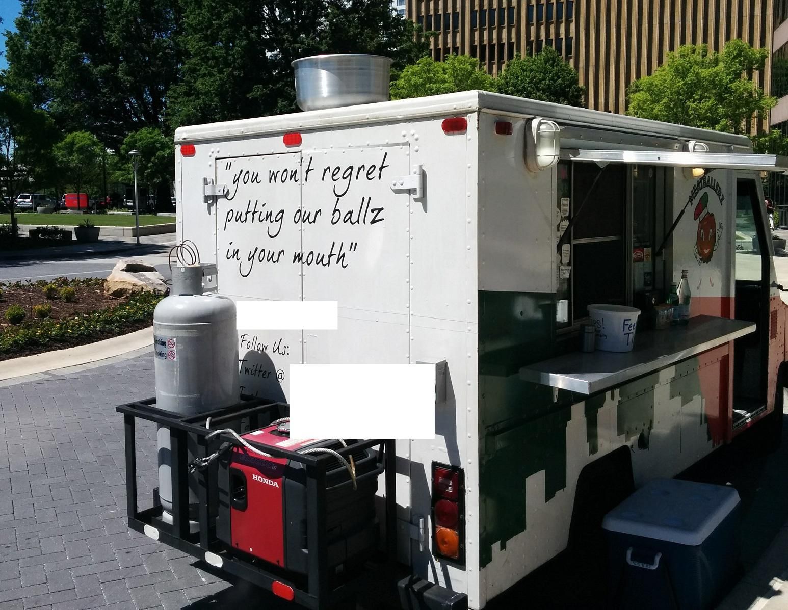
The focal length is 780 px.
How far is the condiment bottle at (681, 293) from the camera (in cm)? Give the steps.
Edge pixels: (684, 269), (681, 323)
Real size: about 36.4 cm
Size in the image = sqrt((684 - 681)^2 + (323 - 269)^2) = 54 px
Depth = focal length * real size / size in the image = 780 * 36.4 / 54 = 525.8 cm
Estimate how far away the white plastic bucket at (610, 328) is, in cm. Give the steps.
Edge pixels: (588, 313), (640, 313)
Real size: about 27.8 cm
Size in the image = 640 - 588 = 52 px
Depth = focal length * real size / size in the image = 780 * 27.8 / 52 = 417.0 cm
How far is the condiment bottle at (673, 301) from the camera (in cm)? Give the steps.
Edge pixels: (672, 284), (674, 323)
Real size: about 25.5 cm
Size in the image = sqrt((674 - 672)^2 + (323 - 284)^2) = 39 px
Depth = focal length * real size / size in the image = 780 * 25.5 / 39 = 510.0 cm
